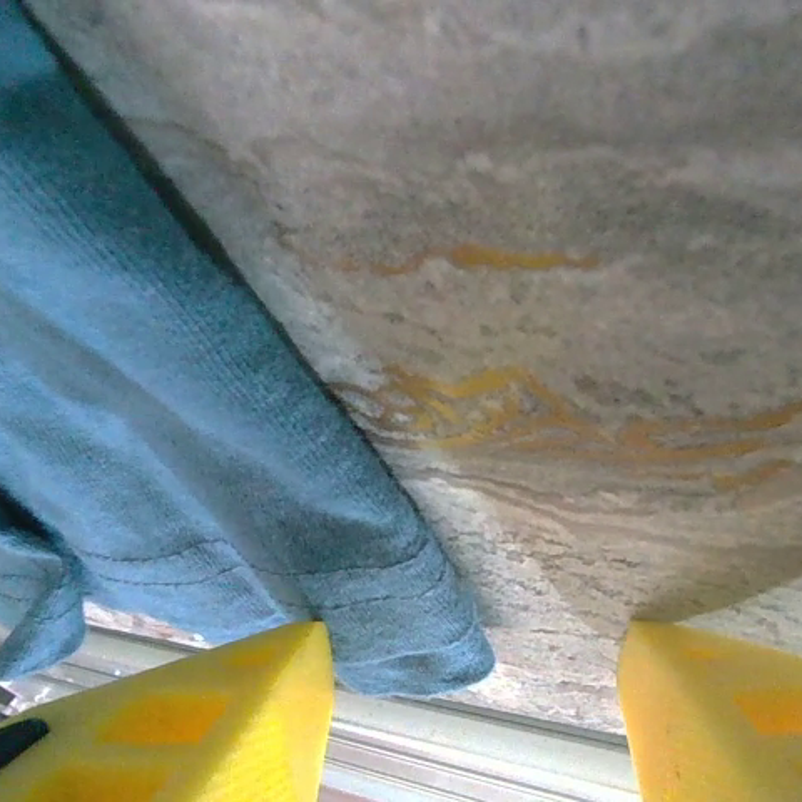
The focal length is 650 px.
Operator: If the gripper were to line up with the fabric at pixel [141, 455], would it shift left or right?
Robot: left
Operator: Along the viewing direction, how far away is the fabric, in centimeters? Round it.
Robot: 8 centimeters
